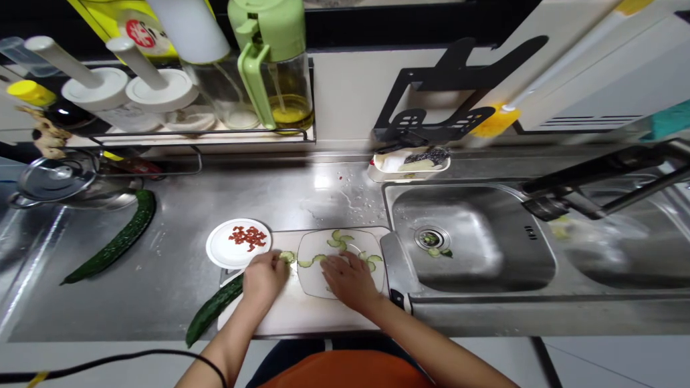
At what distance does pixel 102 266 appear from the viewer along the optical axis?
0.403 metres

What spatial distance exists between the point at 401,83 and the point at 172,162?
0.634m

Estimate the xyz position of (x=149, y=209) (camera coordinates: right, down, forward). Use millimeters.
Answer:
(-493, 51, 465)

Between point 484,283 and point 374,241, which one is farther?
point 484,283

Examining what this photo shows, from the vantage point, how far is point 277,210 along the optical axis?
0.528 metres

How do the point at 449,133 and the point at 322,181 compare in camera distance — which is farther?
the point at 322,181

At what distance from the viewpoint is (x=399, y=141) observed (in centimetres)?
43.6

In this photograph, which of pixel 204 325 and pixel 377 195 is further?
pixel 377 195

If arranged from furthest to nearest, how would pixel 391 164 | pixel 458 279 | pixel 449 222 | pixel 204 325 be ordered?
pixel 449 222 → pixel 458 279 → pixel 391 164 → pixel 204 325

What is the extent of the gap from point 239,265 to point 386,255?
0.330 m

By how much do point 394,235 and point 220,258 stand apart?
0.408 m

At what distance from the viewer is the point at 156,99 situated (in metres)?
0.213

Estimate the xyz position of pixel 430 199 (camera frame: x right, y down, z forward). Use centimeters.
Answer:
(28.2, 2.4, 77.7)

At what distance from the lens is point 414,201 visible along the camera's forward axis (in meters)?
0.773

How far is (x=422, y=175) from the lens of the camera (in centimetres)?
57.1

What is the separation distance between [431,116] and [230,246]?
22.57 inches

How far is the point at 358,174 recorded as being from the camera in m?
0.596

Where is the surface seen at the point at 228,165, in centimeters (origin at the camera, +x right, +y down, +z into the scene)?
(-33.5, -10.8, 56.4)

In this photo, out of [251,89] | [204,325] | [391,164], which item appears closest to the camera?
[251,89]

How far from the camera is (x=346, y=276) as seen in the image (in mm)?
388

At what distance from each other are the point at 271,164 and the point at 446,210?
612 mm

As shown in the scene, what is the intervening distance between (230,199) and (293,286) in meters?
0.324

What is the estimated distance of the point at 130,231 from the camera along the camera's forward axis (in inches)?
16.84
